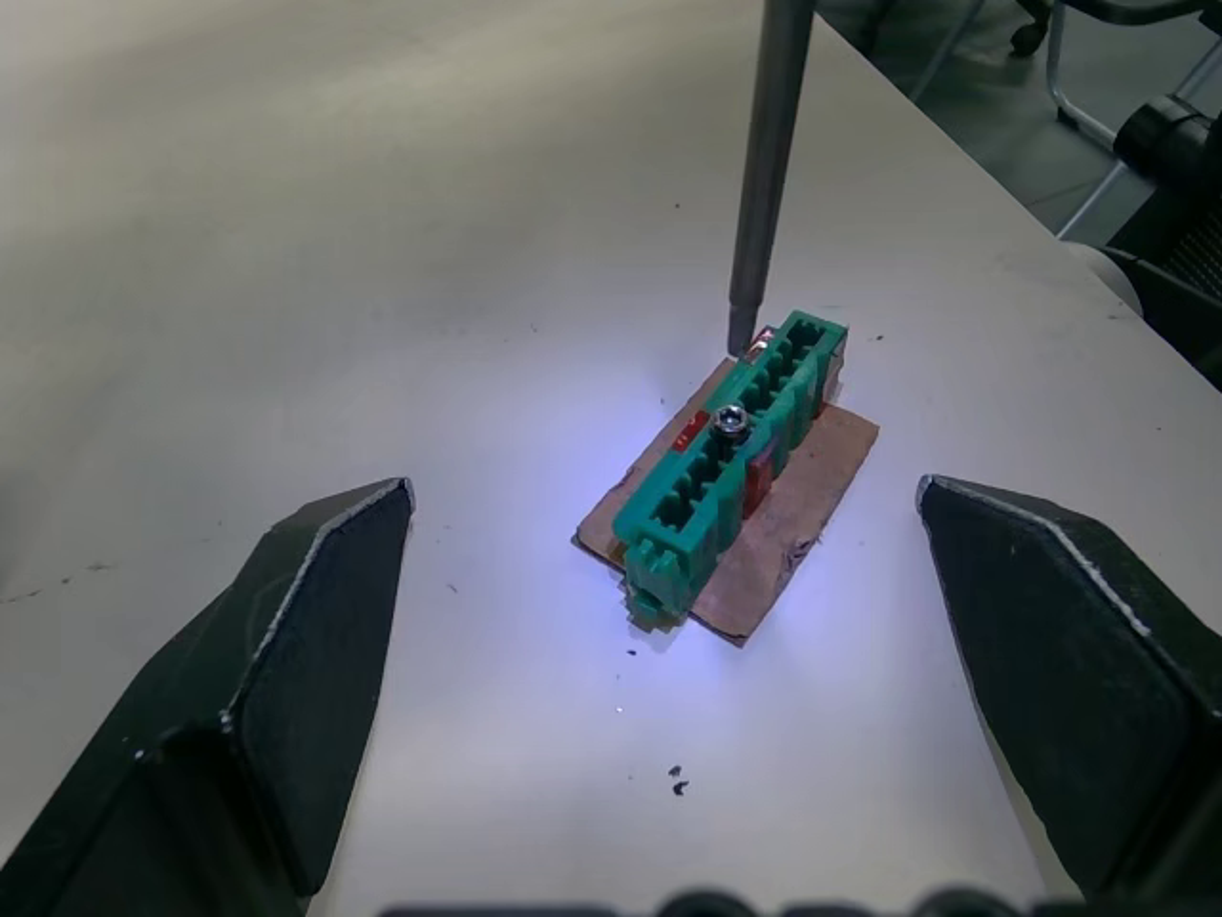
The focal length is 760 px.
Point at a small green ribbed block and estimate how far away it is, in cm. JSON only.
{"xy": [684, 514], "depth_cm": 9.8}
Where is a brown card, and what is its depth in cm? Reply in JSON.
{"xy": [753, 572], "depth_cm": 10.1}
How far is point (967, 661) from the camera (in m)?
0.092
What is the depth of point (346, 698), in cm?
7.7
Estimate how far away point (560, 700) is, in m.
0.095
